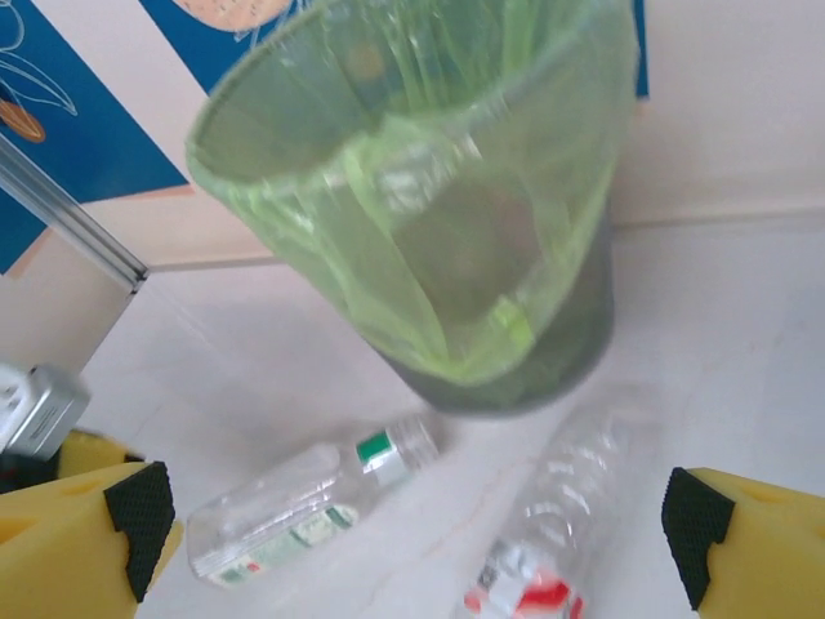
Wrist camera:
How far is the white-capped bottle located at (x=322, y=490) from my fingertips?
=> 314 millimetres
